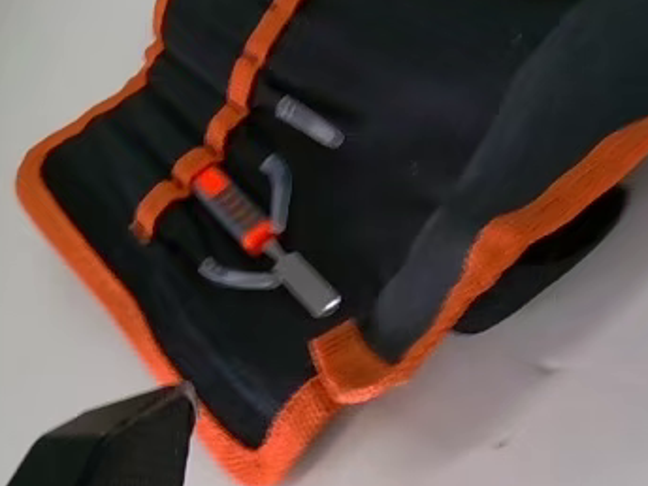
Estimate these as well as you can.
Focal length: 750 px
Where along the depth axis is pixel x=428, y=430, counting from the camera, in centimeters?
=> 14.8 cm
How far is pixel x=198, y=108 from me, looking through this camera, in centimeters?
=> 23.1 cm
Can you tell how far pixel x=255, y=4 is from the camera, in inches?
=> 8.9 in
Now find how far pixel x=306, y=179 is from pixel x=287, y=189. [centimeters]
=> 0.6 cm
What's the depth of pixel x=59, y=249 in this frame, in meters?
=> 0.231 m
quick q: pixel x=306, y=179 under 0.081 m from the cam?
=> No
